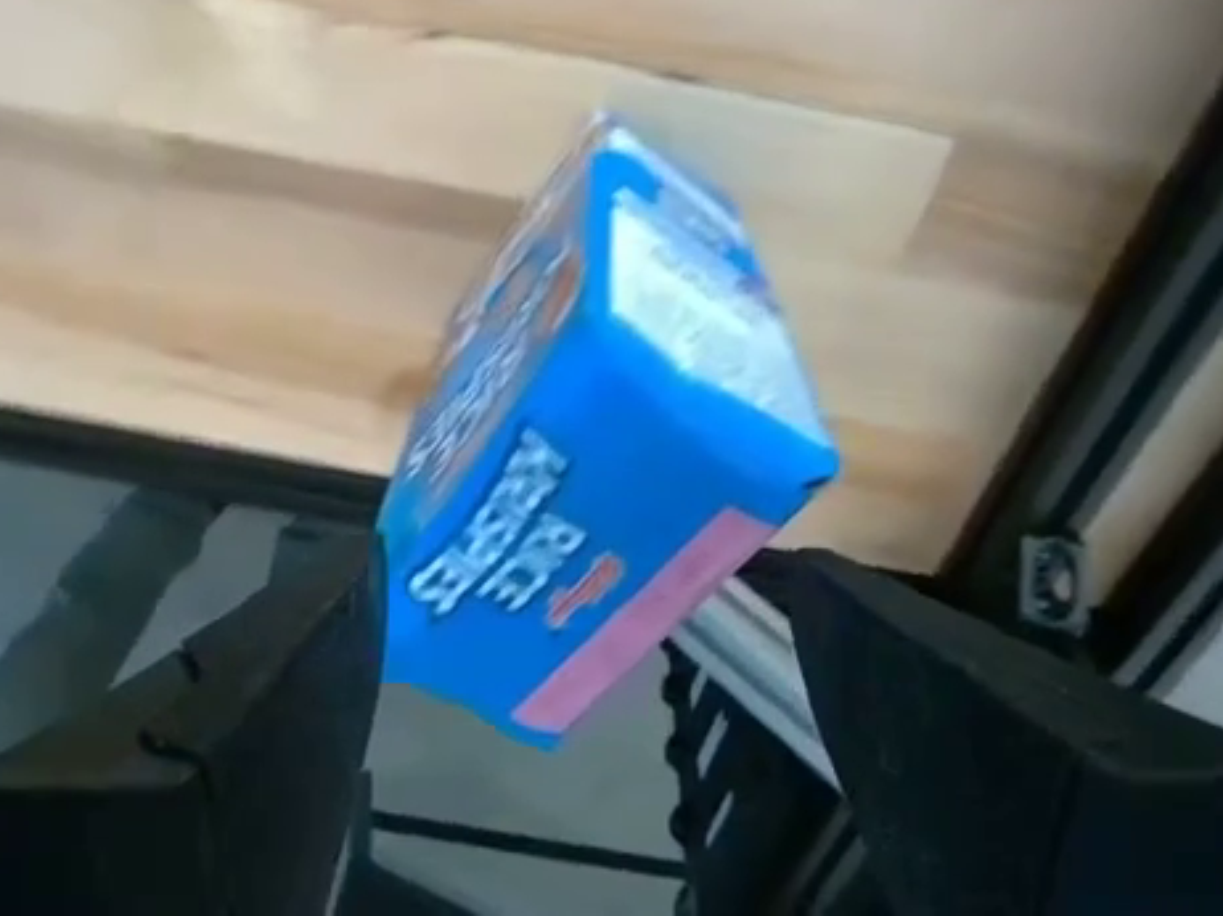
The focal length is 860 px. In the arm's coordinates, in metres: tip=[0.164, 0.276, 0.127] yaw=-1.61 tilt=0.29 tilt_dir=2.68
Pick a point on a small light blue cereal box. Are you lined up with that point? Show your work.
Small light blue cereal box: at (607, 427)
Spot straight below the gripper: (599, 532)
Gap right in the image: about 0.000 m
Gap up in the image: about 0.016 m
Image right, in the arm's axes = (cos(yaw), sin(yaw)) = (cos(-1.61), sin(-1.61)) = (-0.039, -0.999)
Image up, in the arm's axes = (-sin(yaw), cos(yaw)) = (0.999, -0.039)
Move = gap right * image right + gap up * image up = 0.000 * (-0.039, -0.999) + 0.016 * (0.999, -0.039) = (0.016, -0.001) m
Target = tip + move = (0.164, 0.276) + (0.016, -0.001) = (0.180, 0.275) m
Distance to move = sqrt(0.016^2 + (-0.001)^2) = 0.016 m
Lined up (within 0.02 m)? 0.016 < 0.02, so yes
